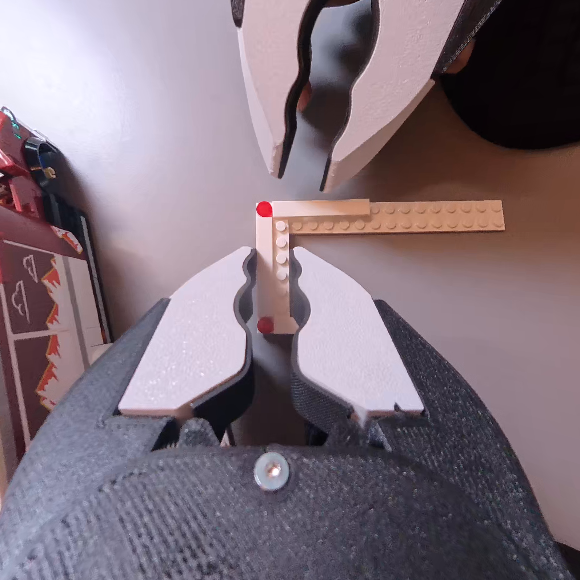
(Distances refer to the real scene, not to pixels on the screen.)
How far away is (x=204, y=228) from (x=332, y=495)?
0.425 ft

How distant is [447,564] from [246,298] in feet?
0.251

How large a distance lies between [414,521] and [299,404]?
0.035 meters

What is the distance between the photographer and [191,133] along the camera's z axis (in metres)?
0.151

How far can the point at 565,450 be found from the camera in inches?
6.23

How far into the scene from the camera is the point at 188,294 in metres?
0.095

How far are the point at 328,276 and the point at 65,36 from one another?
0.200m

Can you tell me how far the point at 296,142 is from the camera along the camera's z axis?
155 millimetres

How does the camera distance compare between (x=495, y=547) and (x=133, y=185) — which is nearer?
(x=495, y=547)

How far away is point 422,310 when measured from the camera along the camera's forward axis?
0.514ft

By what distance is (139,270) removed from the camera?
14.5 cm

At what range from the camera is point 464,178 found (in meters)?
0.163

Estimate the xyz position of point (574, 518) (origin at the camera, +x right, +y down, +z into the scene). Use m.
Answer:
(0.134, 0.107, 0.156)

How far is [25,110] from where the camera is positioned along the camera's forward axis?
0.467 ft

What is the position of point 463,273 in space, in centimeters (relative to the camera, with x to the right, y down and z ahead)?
(9.0, -1.0, 16.0)

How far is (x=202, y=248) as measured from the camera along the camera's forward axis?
0.148 metres

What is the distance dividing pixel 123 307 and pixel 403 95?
151 mm

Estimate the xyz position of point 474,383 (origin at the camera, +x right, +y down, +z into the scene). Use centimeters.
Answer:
(9.1, 4.6, 15.7)

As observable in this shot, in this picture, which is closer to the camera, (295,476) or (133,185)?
(295,476)

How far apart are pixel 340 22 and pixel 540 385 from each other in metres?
0.224
